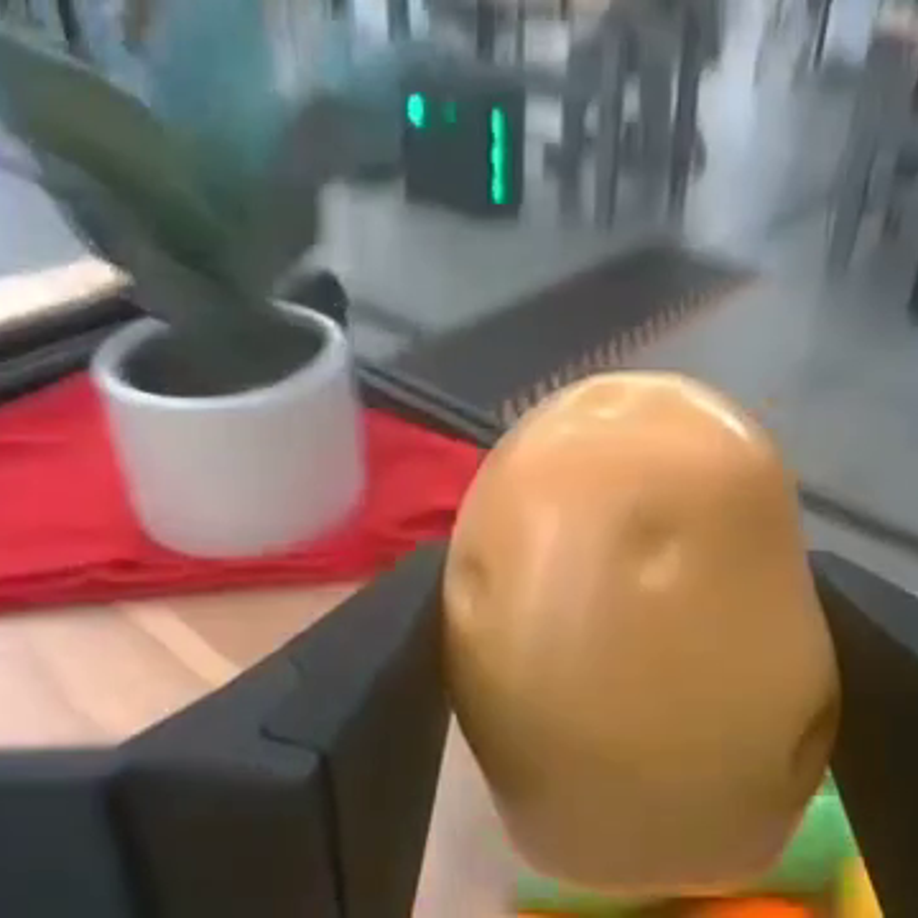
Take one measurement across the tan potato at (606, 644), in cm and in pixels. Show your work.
True size ~ 4.0 cm
Opposite edges: (451, 682), (815, 594)
Size in pixels = sqrt((815 - 451)**2 + (682 - 594)**2) = 374 px
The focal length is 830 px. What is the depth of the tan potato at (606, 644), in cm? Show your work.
Depth = focal length * true size / size in pixels = 830 * 4.0 / 374 = 8.9 cm
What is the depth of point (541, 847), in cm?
9.2
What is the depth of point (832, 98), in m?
2.737
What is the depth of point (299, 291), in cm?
32.3
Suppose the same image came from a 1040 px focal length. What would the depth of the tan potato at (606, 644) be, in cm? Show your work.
Depth = focal length * true size / size in pixels = 1040 * 4.0 / 374 = 11.1 cm
